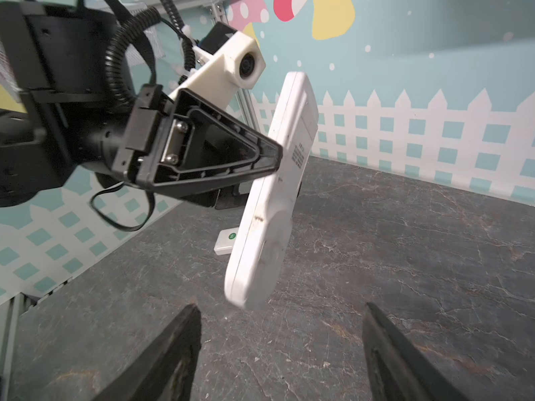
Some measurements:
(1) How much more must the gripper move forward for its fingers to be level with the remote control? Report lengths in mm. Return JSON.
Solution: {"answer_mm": 60}
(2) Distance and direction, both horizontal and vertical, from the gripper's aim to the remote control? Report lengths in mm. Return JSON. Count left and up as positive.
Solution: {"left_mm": 5, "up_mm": 25}
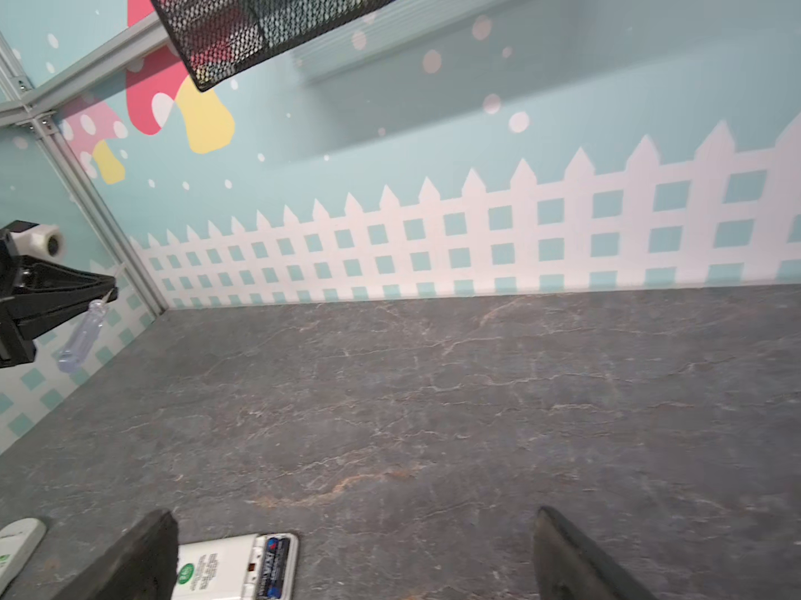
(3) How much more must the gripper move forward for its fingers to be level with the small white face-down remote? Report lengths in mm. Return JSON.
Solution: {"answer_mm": 130}
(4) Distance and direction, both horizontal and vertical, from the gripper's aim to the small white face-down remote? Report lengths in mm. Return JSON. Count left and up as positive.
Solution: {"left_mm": 113, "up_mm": -230}
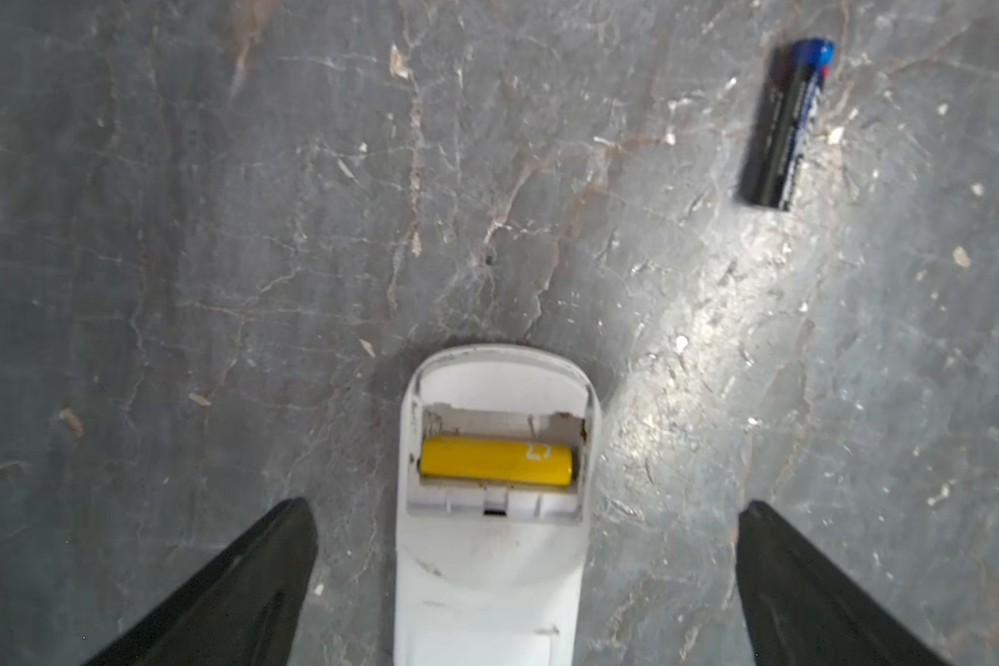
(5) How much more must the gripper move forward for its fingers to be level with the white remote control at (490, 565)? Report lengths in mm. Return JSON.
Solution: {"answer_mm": 16}
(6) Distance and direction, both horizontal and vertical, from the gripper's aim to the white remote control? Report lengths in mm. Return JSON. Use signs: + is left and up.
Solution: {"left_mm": 8, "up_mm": -36}
